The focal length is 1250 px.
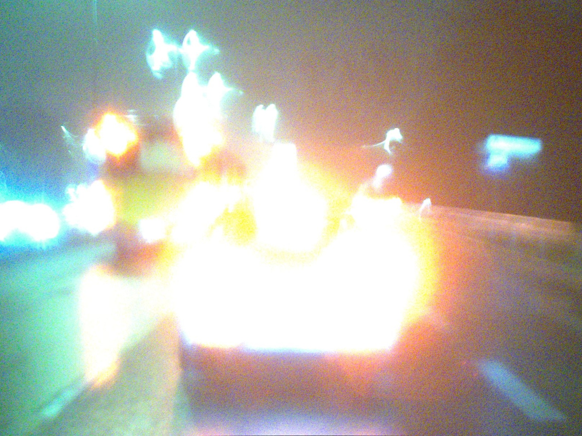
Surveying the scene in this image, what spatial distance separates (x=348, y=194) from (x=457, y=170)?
3088 cm

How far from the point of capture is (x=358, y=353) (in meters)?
8.94

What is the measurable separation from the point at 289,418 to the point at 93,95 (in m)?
34.9

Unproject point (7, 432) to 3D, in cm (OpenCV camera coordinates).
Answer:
(-180, 135, 794)

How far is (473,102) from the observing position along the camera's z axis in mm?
39643

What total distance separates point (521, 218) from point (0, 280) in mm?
22674

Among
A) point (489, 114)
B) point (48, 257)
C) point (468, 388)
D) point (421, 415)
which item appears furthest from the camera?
point (489, 114)

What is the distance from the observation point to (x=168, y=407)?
8.97 metres

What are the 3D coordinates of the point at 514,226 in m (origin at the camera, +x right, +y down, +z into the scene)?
(7.13, 0.27, 39.74)

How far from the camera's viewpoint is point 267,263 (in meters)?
9.03

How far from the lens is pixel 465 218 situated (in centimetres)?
3988

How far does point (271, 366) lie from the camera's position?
901 centimetres

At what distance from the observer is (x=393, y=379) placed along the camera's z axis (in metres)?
9.15

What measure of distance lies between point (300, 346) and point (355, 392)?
53 centimetres

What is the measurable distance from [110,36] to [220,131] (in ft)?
53.4

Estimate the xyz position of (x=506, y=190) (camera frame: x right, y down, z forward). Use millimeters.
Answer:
(6844, -880, 39588)

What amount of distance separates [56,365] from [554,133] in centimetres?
3057

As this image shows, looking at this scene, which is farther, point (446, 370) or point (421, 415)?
point (446, 370)

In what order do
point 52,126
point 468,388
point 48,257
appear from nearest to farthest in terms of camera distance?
point 468,388 < point 48,257 < point 52,126

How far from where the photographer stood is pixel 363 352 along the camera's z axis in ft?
29.4

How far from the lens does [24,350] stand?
11.9 metres

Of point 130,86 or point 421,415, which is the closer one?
point 421,415

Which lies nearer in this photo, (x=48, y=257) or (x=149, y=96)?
(x=48, y=257)
